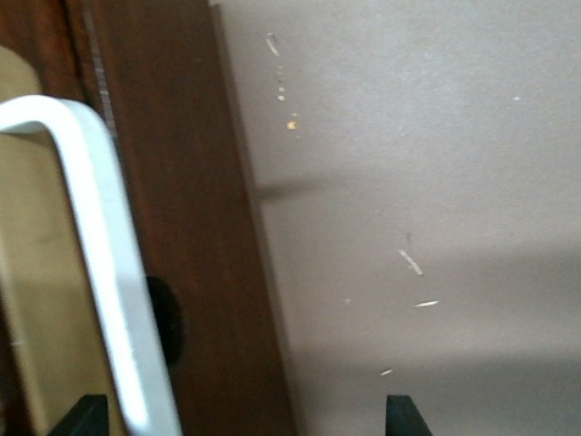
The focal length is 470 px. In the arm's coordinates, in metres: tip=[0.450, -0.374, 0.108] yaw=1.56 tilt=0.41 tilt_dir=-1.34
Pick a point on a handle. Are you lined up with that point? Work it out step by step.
Handle: pixel (105, 247)
Spot straight below the gripper: (340, 300)
Gap right in the picture ≈ -0.023 m
Gap up in the picture ≈ 0.064 m
Picture right, in the arm's axes = (cos(yaw), sin(yaw)) = (cos(1.56), sin(1.56)) = (0.011, 1.000)
Picture up, in the arm's axes = (-sin(yaw), cos(yaw)) = (-1.000, 0.011)
Move = gap right · picture right + gap up · picture up = -0.023 · (0.011, 1.000) + 0.064 · (-1.000, 0.011) = (-0.064, -0.022) m
Goal = tip + move = (0.450, -0.374) + (-0.064, -0.022) = (0.386, -0.396) m
Distance to move = √((-0.064)² + (-0.022)²) = 0.068 m
Lined up (within 0.02 m)? 0.068 ≥ 0.02, so no
